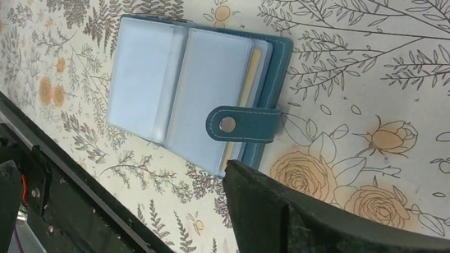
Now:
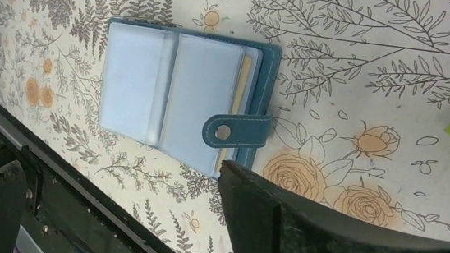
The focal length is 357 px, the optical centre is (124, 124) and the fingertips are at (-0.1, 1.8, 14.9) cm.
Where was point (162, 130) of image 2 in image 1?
[168, 127]
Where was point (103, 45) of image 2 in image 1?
[114, 43]
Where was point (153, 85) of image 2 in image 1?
[161, 81]
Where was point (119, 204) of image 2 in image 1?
[124, 204]
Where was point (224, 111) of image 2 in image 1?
[231, 104]
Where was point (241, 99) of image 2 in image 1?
[249, 94]
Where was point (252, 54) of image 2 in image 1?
[262, 47]
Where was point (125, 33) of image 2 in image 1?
[135, 28]
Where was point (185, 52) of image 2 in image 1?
[194, 47]
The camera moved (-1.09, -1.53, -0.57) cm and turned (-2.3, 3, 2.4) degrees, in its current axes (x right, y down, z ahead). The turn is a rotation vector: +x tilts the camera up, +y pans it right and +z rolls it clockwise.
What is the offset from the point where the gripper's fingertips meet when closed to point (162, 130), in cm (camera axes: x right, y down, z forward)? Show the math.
Same point in image 1: (168, 127)
Lens distortion: small
Without the rotation = (168, 127) rotated by (2.3, -3, -2.4) degrees = (149, 111)
Disparity in y = 111 - 130 = -19 px
Pixels from centre = 111 - 124 = -13 px
Depth = (focal length × move down - pixels from centre × move ahead) / disparity = (357 × (-1.53) - (-13) × (-0.57)) / (-19) = (-546.21 - 7.41) / (-19) = -553.62 / (-19) = 29.1 cm
Right of the camera = (x - centre x) × depth / focal length = (162 - 124) × 29.1 / 357 = 3.1 cm
Down from the camera = (y - centre y) × depth / focal length = (130 - 124) × 29.1 / 357 = 0.5 cm
From the fingertips = (right, down, depth) - fingertips = (3.1, 0.5, 29.1) - (-0.1, 1.8, 14.9) = (3.2, -1.3, 14.2) cm
Between the fingers? no
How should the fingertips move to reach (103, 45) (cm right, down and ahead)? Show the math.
Same point in image 1: (114, 43)
Lens distortion: small
Without the rotation = (114, 43) rotated by (2.3, -3, -2.4) degrees = (91, 28)
Disparity in y = 28 - 45 = -17 px
Pixels from centre = 28 - 124 = -96 px
Depth = (focal length × move down - pixels from centre × move ahead) / disparity = (357 × (-1.53) - (-96) × (-0.57)) / (-17) = (-546.21 - 54.72) / (-17) = -600.93 / (-17) = 35.3 cm
Right of the camera = (x - centre x) × depth / focal length = (103 - 124) × 35.3 / 357 = -2.1 cm
Down from the camera = (y - centre y) × depth / focal length = (45 - 124) × 35.3 / 357 = -7.8 cm
From the fingertips = (right, down, depth) - fingertips = (-2.1, -7.8, 35.3) - (-0.1, 1.8, 14.9) = (-2.0, -9.6, 20.4) cm
Between the fingers? no
